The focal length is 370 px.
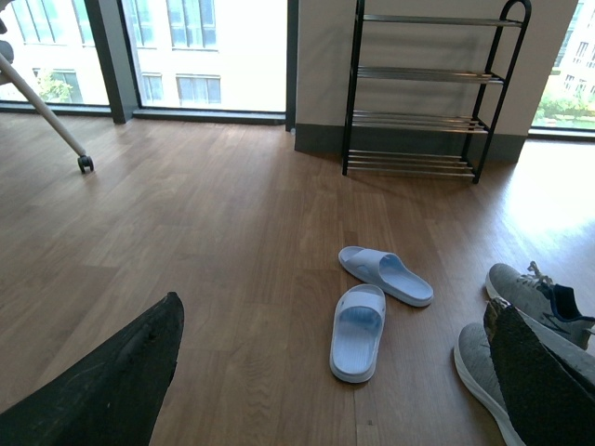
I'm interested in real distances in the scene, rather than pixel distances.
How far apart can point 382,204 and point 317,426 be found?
0.74m

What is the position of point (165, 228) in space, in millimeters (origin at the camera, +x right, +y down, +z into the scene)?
(-371, 1, 1040)

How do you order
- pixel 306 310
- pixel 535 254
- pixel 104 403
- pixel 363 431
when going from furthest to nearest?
pixel 535 254, pixel 306 310, pixel 363 431, pixel 104 403

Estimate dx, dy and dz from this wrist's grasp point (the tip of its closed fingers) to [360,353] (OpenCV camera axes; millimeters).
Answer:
(102, 200, 549)

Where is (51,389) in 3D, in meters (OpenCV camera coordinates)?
(-0.043, 0.028, 0.064)

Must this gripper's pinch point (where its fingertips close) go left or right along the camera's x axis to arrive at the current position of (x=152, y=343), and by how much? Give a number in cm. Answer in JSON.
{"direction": "left", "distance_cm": 4.1}

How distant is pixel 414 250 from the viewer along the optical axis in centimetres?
95.2

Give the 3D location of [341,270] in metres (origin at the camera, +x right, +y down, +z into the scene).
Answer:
(0.106, 0.102, 0.881)

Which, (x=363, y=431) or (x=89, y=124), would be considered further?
(x=89, y=124)

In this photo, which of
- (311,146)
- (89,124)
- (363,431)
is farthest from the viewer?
(89,124)

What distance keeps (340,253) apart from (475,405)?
1.385 ft

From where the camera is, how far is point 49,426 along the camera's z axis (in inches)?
2.25

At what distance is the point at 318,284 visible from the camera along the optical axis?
2.761ft

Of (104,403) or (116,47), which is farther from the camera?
(116,47)

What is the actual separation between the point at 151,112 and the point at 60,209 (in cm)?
93.4

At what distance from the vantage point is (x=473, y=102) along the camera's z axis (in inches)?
54.57

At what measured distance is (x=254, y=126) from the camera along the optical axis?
1860mm

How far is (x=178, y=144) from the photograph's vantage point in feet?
5.33

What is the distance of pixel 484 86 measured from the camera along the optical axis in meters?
1.34

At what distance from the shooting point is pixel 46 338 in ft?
2.29

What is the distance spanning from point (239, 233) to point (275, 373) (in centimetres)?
45.6

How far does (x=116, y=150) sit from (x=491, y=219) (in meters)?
1.45

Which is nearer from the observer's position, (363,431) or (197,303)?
(363,431)

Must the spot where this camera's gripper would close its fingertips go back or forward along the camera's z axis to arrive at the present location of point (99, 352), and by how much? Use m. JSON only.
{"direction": "back", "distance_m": 0.027}

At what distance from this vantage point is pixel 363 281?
84.2 centimetres

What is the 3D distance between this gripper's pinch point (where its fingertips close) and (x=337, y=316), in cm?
63.3

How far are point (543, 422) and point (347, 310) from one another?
65.1 centimetres
